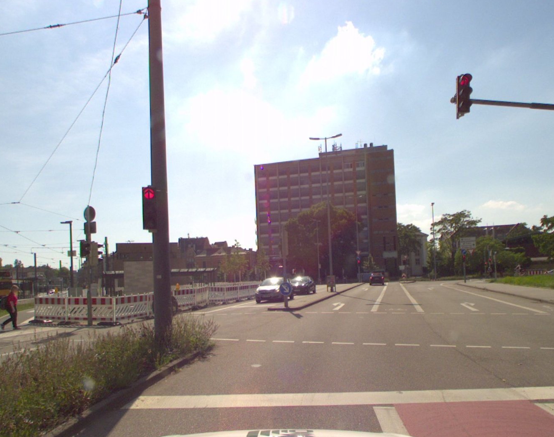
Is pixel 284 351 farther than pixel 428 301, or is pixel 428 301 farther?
pixel 428 301

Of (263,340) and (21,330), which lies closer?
(263,340)

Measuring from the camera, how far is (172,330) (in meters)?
7.54

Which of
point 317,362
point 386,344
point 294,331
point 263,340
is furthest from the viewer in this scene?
point 294,331

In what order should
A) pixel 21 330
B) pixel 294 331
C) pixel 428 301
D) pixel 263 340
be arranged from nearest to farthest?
pixel 263 340 < pixel 294 331 < pixel 21 330 < pixel 428 301

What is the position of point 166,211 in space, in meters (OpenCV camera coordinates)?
(-2.21, -0.11, 8.20)

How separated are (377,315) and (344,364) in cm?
846

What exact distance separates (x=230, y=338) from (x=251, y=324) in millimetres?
2815

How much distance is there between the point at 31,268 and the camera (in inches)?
2521

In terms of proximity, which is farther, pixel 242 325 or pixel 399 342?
pixel 242 325

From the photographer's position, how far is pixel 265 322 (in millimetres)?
13320

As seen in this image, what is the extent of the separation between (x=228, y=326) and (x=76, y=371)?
8.08 metres

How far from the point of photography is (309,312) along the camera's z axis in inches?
626

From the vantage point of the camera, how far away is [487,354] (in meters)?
7.21

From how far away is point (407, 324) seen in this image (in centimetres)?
1188

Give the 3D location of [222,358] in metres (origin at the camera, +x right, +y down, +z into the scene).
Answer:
(-1.01, 2.57, 7.30)

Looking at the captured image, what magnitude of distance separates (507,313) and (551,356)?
8020 mm

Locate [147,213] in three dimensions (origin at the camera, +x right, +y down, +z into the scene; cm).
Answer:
(-246, -8, 778)

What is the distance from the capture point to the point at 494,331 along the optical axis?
1011 centimetres

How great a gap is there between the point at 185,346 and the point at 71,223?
53.9 ft

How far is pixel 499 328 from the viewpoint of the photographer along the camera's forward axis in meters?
10.6

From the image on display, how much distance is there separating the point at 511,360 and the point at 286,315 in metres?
9.40

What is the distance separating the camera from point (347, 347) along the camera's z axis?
27.3ft
